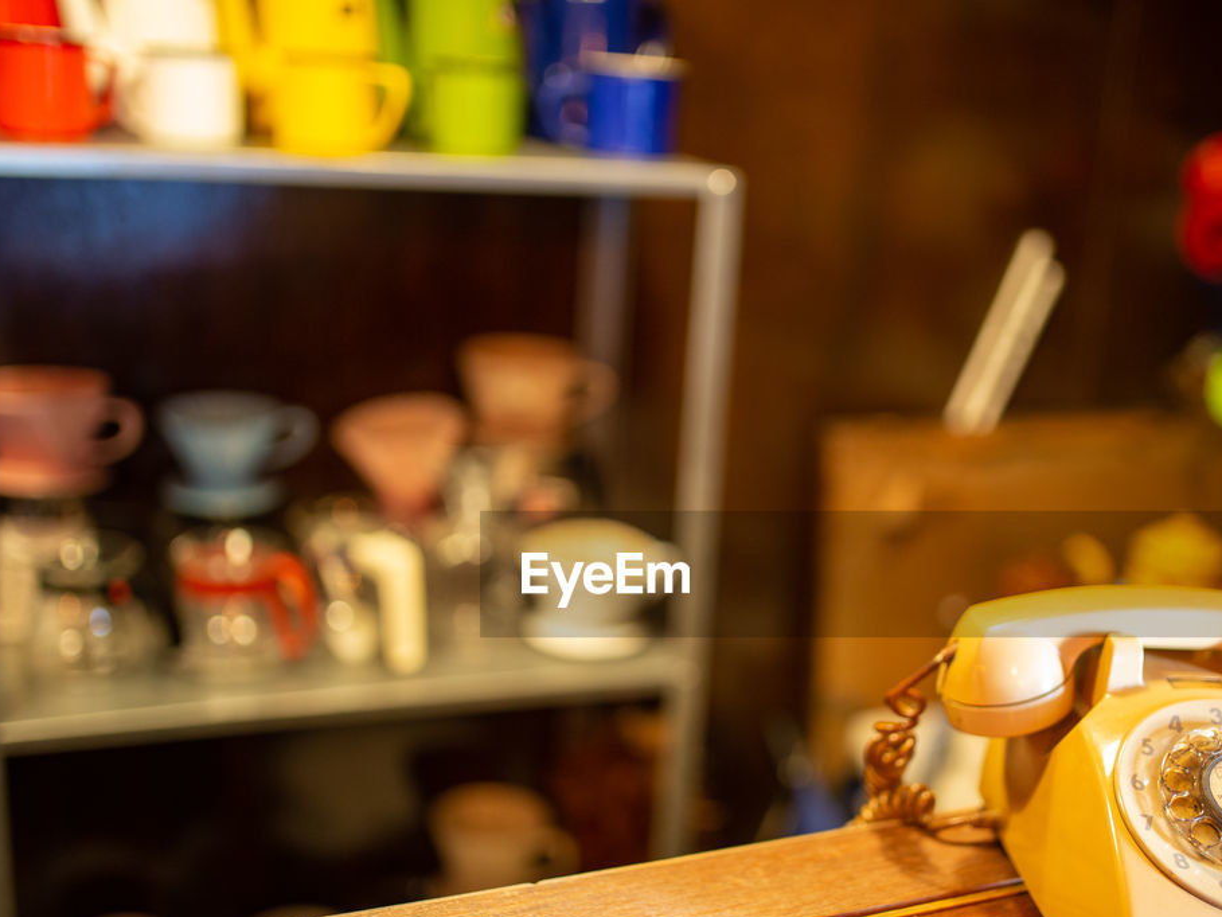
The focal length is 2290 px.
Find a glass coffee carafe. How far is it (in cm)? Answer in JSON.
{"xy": [241, 601], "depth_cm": 169.0}
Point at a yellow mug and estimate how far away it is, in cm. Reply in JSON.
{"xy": [338, 105], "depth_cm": 153.2}
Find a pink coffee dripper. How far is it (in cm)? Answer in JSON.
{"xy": [401, 448], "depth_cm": 173.8}
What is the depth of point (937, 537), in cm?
196.1
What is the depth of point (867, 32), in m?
1.944
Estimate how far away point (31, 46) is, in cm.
146.5
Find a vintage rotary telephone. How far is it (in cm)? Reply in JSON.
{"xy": [1185, 798], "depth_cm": 106.0}
